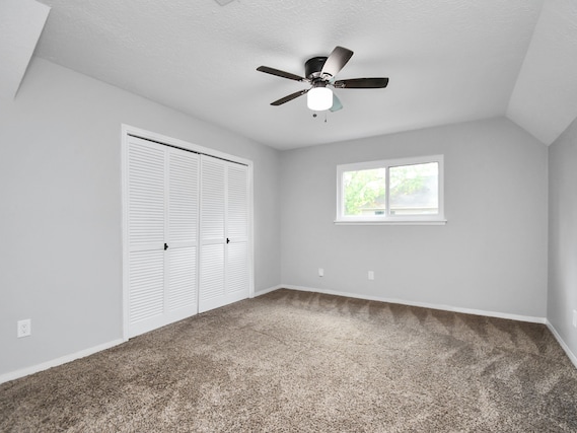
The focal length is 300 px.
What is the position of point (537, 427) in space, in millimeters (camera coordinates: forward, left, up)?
(1722, -1407, -1191)

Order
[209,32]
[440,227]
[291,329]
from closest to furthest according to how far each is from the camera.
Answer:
[209,32] < [291,329] < [440,227]

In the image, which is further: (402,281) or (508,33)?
(402,281)

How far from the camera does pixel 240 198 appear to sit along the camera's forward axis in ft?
14.5

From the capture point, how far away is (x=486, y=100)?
316 cm

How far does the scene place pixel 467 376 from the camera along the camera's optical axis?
2.26 metres

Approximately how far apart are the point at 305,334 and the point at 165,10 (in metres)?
2.94

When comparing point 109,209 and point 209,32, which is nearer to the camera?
point 209,32

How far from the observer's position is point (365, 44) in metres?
2.15

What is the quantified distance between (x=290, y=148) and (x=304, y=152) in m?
0.26

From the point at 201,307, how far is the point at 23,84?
2771mm

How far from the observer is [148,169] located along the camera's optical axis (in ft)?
10.3

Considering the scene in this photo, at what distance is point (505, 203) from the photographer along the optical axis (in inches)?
143

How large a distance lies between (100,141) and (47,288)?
1.32m

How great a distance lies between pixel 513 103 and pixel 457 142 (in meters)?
0.81

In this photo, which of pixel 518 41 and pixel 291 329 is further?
pixel 291 329

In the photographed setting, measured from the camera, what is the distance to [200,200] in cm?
377

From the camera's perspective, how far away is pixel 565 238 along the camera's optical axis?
279 centimetres

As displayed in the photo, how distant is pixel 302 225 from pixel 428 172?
205cm

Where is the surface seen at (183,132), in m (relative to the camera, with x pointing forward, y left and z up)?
(3.52, 1.24, 0.99)

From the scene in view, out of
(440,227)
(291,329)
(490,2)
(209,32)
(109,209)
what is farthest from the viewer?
(440,227)

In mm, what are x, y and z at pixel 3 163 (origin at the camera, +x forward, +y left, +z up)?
(2151, 2055, 380)

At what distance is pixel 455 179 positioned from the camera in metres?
3.90
